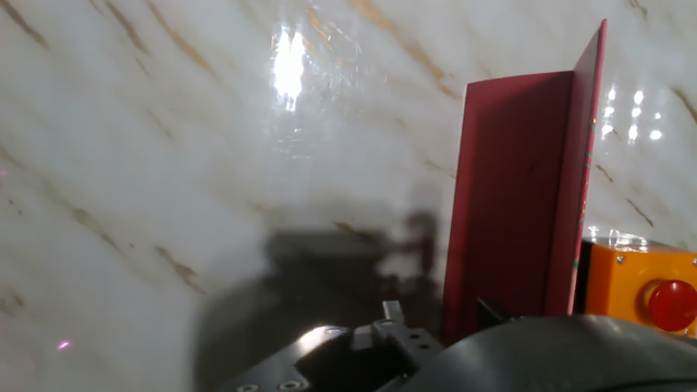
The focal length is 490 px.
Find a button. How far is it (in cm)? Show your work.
Position in the image: (671, 303)
Edges: (671, 280), (671, 330)
Size in the image = 330 - 280 = 50 px
True size ≈ 3.8 cm
Depth = focal length · true size / size in the image = 490 · 3.8 / 50 = 37.2 cm
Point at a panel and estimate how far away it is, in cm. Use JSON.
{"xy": [521, 207], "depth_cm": 36.3}
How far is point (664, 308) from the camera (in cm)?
37.6
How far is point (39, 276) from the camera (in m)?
0.398
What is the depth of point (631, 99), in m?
0.440
